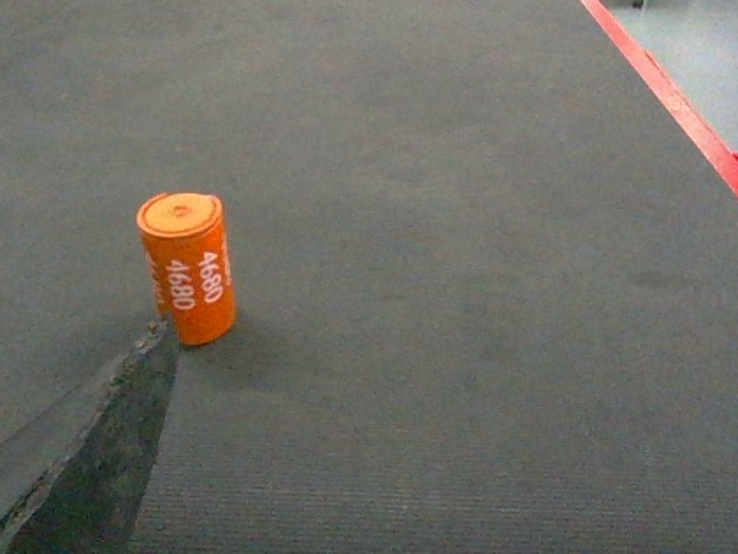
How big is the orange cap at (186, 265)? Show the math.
True span ≈ 8.8 cm
Opposite edges: (177, 191), (197, 345)
Span in the image = √((197 - 177)² + (345 - 191)²) = 155 px
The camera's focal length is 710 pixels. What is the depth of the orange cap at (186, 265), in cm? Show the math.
Depth = focal length · true span / span in the image = 710 · 8.8 / 155 = 40.3 cm
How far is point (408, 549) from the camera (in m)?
0.31
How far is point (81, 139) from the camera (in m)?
0.63
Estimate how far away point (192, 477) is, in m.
0.34
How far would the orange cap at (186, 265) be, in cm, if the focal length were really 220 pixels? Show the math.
Depth = focal length · true span / span in the image = 220 · 8.8 / 155 = 12.5 cm
